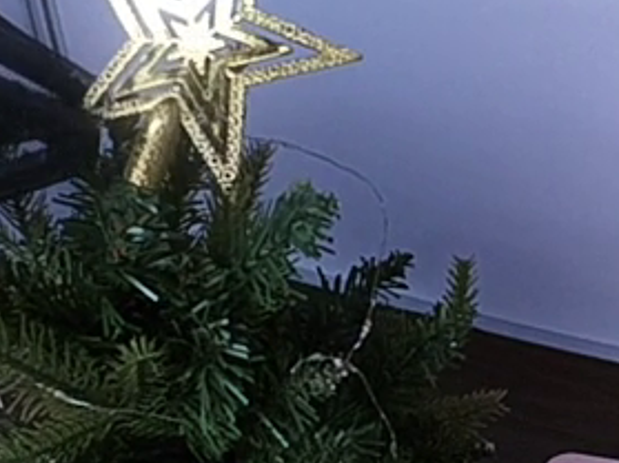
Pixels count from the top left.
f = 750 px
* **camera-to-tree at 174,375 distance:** 22.4 cm
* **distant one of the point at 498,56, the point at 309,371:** the point at 498,56
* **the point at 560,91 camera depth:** 57.0 cm
